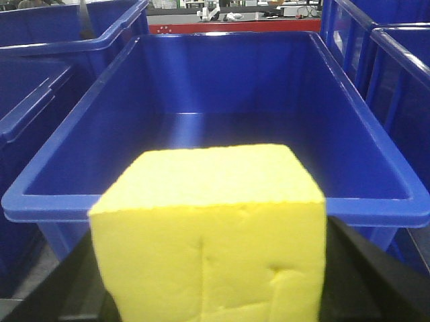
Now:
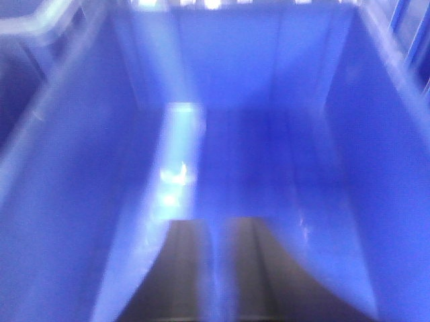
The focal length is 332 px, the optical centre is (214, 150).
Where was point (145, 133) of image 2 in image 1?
[161, 129]
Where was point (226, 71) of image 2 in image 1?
[221, 84]
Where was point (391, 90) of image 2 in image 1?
[324, 76]
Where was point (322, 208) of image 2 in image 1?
hidden
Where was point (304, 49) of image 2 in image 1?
[275, 67]
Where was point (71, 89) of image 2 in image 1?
[119, 78]
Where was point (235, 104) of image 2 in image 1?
[228, 110]
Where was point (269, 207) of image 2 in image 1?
hidden
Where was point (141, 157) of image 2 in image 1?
[158, 142]
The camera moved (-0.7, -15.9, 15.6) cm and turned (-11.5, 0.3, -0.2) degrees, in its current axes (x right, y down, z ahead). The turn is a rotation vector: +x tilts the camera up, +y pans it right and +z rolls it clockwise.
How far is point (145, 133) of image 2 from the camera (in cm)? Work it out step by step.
Match in image 1: (161, 129)
Lens distortion: small
With the camera's turn undone = (161, 129) rotated by (11.5, -0.3, 0.2) degrees = (158, 60)
Parallax in y = 60 - 133 = -73 px
Pixels from centre = 60 - 150 = -90 px
Depth = (focal length * move down - pixels from centre * move ahead) / parallax = (332 * (-15.9) - (-90) * 15.6) / (-73) = (-5278.8 - (-1404)) / (-73) = -3874.8 / (-73) = 53.1 cm
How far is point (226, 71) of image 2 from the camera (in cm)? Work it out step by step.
Match in image 1: (221, 84)
Lens distortion: small
With the camera's turn undone = (221, 84) rotated by (11.5, -0.3, 0.2) degrees = (220, 11)
Parallax in y = 11 - 71 = -60 px
Pixels from centre = 11 - 150 = -139 px
Depth = (focal length * move down - pixels from centre * move ahead) / parallax = (332 * (-15.9) - (-139) * 15.6) / (-60) = (-5278.8 - (-2168.4)) / (-60) = -3110.4 / (-60) = 51.8 cm
